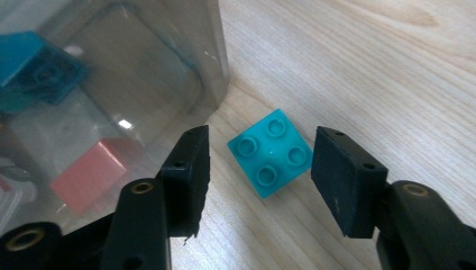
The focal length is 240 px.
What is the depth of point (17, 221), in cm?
13.2
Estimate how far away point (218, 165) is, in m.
0.14
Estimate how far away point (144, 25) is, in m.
0.16
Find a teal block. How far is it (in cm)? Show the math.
Location: (269, 149)
Endpoints: (254, 126), (290, 180)
Size in the image = sqrt((290 - 254)^2 + (180 - 126)^2) = 65 px
Physical size ≈ 3.2 cm
Depth = focal length * physical size / size in the image = 240 * 3.2 / 65 = 11.8 cm
